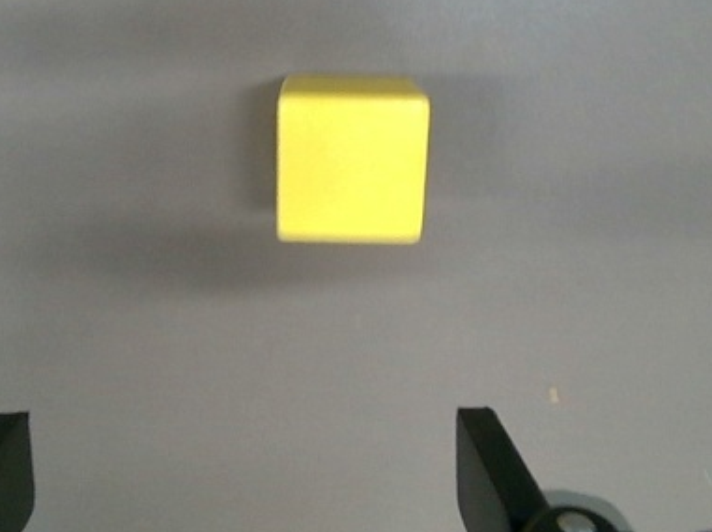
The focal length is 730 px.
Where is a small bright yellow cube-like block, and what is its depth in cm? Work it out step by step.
Position in the image: (352, 129)
Edges: (277, 157), (424, 161)
Apparent size = sqrt((424 - 277)^2 + (161 - 157)^2) = 147 px
Real size ≈ 4.9 cm
Depth = focal length * real size / apparent size = 730 * 4.9 / 147 = 24.3 cm
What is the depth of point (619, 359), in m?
0.304
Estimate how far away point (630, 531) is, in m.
0.324
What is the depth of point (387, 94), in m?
0.244
